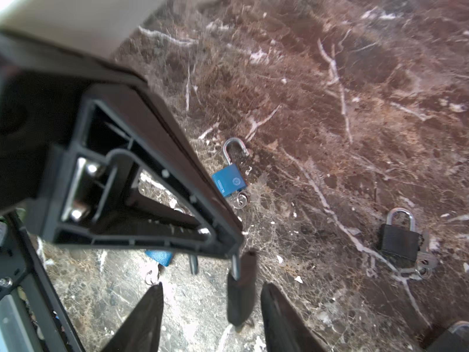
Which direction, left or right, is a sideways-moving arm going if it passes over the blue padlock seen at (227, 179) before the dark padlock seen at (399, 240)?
right
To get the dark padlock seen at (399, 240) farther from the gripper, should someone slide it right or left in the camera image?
right
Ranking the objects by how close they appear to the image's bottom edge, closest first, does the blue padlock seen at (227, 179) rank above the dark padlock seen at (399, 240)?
no
